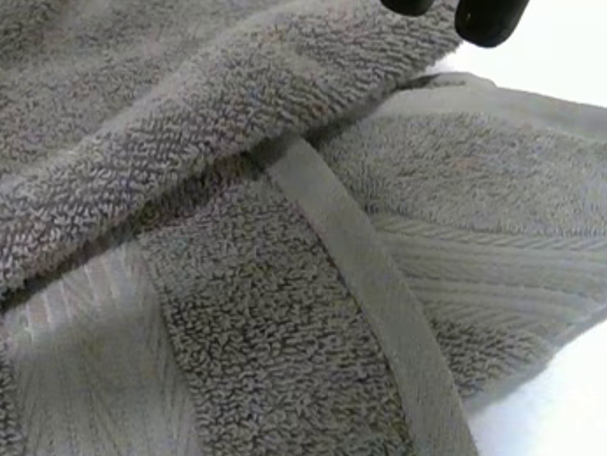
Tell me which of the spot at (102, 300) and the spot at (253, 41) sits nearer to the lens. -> spot at (102, 300)
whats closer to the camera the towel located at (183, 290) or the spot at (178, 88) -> towel located at (183, 290)
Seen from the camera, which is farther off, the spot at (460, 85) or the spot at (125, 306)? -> spot at (460, 85)
